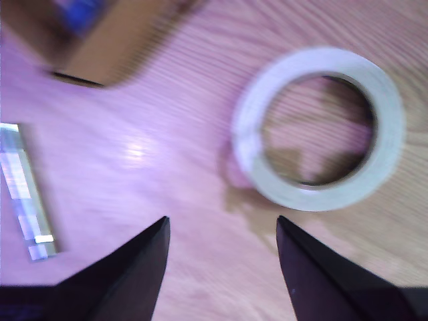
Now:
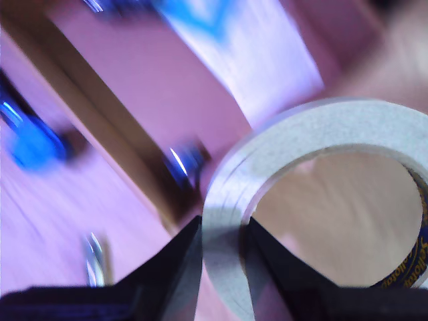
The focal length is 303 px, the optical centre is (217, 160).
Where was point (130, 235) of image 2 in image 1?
[55, 122]
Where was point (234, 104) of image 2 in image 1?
out of view
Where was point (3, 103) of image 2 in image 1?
out of view
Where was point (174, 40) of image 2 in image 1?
out of view
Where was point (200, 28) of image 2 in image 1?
out of view
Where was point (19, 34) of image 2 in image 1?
out of view
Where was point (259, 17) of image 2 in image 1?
out of view
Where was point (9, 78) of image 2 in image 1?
out of view
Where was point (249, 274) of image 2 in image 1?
on the gripper
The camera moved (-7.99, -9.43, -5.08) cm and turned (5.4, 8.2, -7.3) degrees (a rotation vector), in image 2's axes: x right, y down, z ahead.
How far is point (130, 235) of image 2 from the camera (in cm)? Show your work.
Same point in image 1: (55, 122)
Lens distortion: small
Corrected for the turn = (55, 122) rotated by (-5.4, -8.2, 7.3) degrees = (2, 124)
Disparity in x = 2 - 130 = -128 px
Pixels from centre = 2 - 217 = -215 px
Depth = (focal length * move right - pixels from centre * move ahead) / disparity = (303 * (-7.99) - (-215) * (-5.08)) / (-128) = (-2420.97 - 1092.2) / (-128) = -3513.17 / (-128) = 27.4 cm
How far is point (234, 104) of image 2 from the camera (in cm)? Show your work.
Same point in image 1: out of view, so can't triangulate
Depth by eye ~ 27.7 cm
